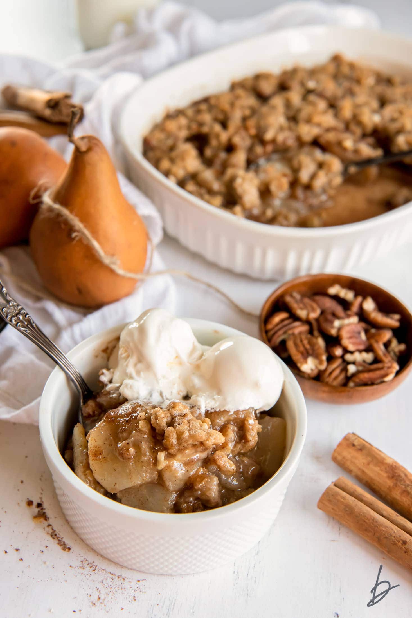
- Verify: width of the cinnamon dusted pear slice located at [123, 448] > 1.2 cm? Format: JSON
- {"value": true}
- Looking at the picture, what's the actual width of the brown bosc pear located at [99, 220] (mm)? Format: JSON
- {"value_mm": 56}
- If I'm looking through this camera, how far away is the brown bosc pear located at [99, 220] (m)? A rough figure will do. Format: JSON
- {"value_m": 0.43}
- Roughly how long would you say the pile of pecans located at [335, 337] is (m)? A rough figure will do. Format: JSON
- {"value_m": 0.07}
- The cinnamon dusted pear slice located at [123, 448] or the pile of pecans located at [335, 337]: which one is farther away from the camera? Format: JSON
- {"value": "pile of pecans"}
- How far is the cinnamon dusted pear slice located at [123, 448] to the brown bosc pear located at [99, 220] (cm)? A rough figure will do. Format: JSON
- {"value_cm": 13}
